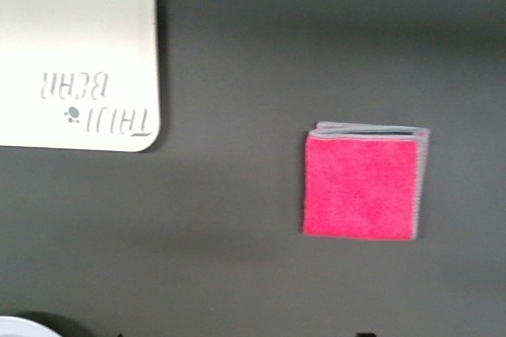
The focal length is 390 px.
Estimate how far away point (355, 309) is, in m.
0.468
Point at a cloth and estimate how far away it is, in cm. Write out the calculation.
Position in the image: (365, 184)
Opposite edges: (304, 178), (422, 185)
Apparent size = sqrt((422 - 304)**2 + (185 - 178)**2) = 118 px
Real size ~ 12.2 cm
Distance = focal length * real size / apparent size = 390 * 12.2 / 118 = 40.3 cm
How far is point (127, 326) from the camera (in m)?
0.517
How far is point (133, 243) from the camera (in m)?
0.483
